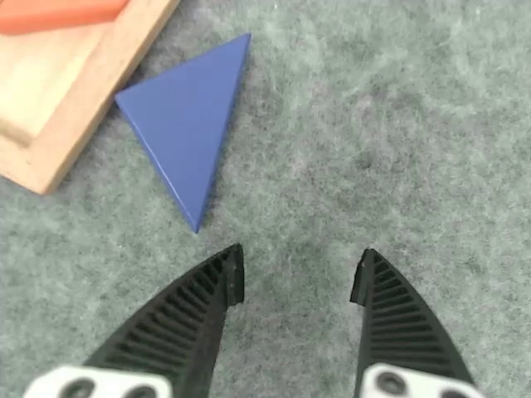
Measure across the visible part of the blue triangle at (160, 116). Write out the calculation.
Real span: about 3.2 cm
Edges: (119, 106), (224, 133)
Span in the image = sqrt((224 - 119)^2 + (133 - 106)^2) = 108 px
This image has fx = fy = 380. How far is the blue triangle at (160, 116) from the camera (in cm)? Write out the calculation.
Depth = focal length * real span / span in the image = 380 * 3.2 / 108 = 11.3 cm
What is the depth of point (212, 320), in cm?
9.5
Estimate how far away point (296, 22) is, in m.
0.133
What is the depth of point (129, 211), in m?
0.122
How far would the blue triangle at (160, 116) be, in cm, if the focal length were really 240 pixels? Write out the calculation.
Depth = focal length * real span / span in the image = 240 * 3.2 / 108 = 7.1 cm
